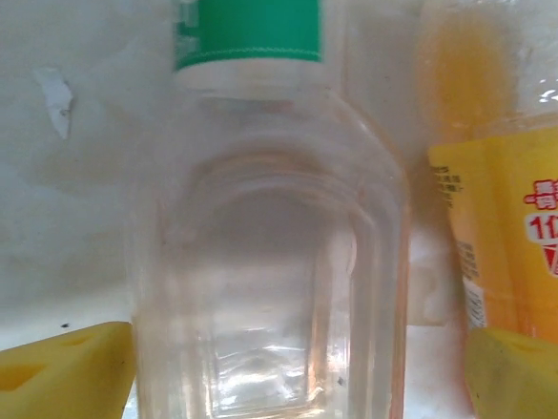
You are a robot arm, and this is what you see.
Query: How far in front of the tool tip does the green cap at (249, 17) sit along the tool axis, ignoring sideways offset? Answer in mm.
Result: 10 mm
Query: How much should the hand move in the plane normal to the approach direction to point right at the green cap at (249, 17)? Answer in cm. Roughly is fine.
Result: 1 cm left, then 7 cm up
